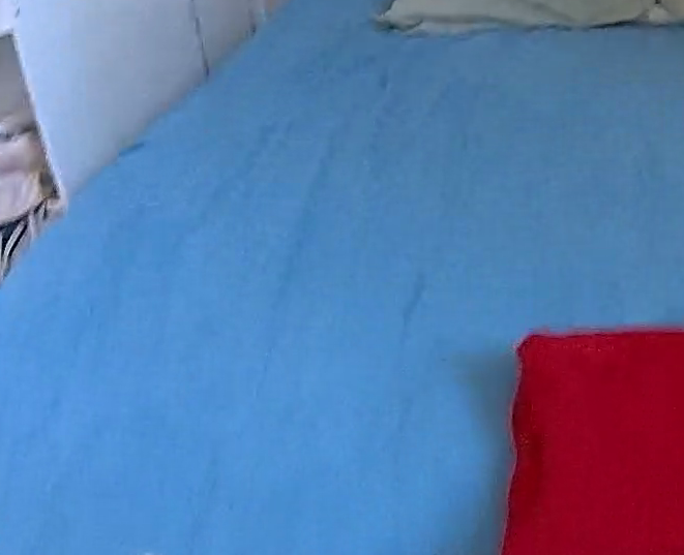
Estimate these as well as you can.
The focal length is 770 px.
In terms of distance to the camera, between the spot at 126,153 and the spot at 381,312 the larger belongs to the spot at 126,153.
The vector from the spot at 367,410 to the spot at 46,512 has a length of 24.0 centimetres.
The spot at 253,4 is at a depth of 196.3 centimetres.
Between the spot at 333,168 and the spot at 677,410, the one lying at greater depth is the spot at 333,168.
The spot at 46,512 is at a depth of 48.8 centimetres.
